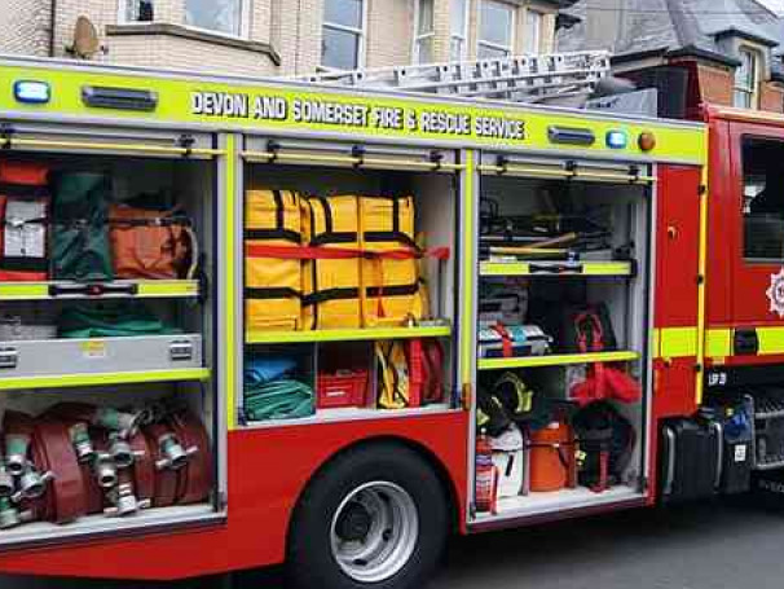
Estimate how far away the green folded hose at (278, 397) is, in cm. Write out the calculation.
Opposite edges: (243, 402), (314, 397)
Physical size ≈ 33.8 cm
Apparent size = sqrt((314 - 243)^2 + (402 - 397)^2) = 71 px
Focal length ≈ 1010 px
Depth = focal length * physical size / apparent size = 1010 * 33.8 / 71 = 480.8 cm
